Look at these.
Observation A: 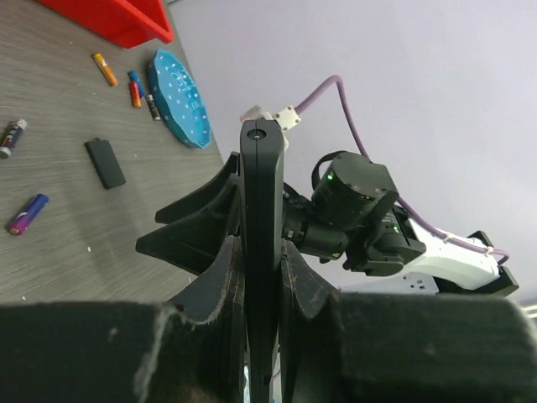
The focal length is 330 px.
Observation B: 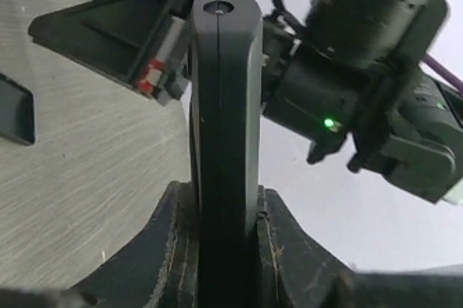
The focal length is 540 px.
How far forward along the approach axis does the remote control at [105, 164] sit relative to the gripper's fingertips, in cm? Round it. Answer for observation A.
About 20 centimetres.
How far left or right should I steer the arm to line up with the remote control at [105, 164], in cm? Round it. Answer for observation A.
Left by 18 centimetres.
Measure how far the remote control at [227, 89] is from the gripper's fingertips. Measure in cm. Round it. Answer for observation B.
About 6 centimetres.
